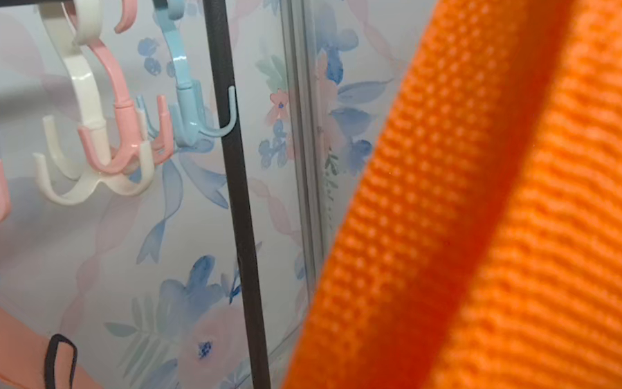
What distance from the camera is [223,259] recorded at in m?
0.719

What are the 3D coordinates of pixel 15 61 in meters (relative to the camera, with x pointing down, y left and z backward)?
(-0.122, 0.284, -0.449)

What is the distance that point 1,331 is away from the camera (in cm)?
27.2

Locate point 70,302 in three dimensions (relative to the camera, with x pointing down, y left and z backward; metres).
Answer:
(0.112, 0.270, -0.542)

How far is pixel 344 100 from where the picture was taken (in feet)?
2.431

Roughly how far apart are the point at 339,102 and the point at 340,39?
0.097 m

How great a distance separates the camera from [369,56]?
683 millimetres

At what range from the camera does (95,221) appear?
0.546 m

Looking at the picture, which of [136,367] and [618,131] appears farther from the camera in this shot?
[136,367]

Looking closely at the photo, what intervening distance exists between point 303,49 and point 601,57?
0.712 m

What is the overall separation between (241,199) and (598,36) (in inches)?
13.29

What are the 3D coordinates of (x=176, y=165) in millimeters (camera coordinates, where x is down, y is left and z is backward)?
(-38, 178, -620)

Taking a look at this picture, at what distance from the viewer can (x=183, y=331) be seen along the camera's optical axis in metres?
0.685

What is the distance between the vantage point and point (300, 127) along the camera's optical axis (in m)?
0.784

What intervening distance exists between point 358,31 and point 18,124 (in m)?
0.450

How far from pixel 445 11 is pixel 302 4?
68.9 centimetres

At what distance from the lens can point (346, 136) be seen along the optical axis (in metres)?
0.767

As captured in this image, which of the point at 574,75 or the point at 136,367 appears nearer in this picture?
the point at 574,75

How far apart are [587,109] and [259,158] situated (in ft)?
2.296

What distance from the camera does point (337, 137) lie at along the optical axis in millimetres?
780
